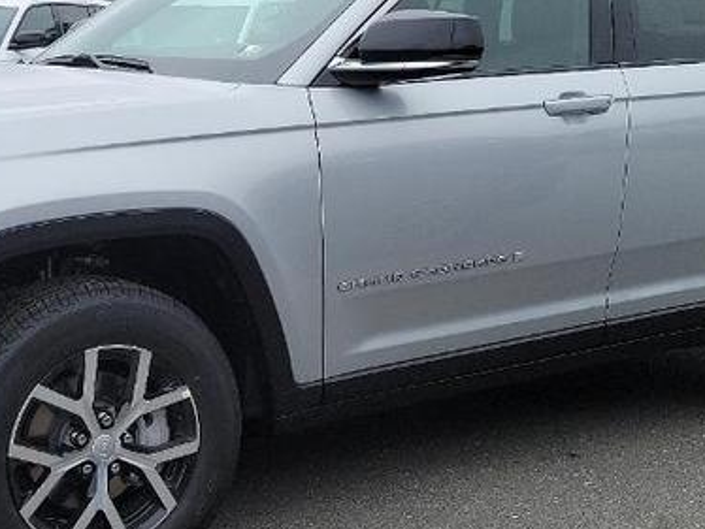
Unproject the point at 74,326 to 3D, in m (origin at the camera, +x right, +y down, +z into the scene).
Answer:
(-0.68, 0.15, 3.37)

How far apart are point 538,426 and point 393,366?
1.31 meters

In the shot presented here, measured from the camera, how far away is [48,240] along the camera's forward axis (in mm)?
3337

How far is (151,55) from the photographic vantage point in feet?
14.1

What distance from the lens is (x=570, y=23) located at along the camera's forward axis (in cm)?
454

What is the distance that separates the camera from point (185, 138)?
3.58 m

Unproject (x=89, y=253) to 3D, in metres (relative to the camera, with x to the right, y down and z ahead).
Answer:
(-0.69, -0.03, 3.66)

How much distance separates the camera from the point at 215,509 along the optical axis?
12.3 feet

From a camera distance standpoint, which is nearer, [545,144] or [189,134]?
[189,134]

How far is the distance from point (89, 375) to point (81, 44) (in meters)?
1.57

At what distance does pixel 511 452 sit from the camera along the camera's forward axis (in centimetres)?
487

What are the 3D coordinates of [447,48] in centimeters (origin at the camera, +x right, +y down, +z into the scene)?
(25, -57, 374)

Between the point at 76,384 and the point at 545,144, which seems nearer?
the point at 76,384

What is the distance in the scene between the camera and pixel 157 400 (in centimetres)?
357

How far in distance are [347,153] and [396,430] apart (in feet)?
5.25

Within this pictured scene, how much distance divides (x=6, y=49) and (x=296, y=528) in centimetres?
889

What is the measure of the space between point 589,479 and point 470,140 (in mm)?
1261

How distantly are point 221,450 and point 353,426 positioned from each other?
5.08 ft

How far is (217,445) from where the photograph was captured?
3673 mm

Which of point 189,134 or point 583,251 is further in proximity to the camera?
point 583,251

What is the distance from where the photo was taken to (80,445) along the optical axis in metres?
3.47
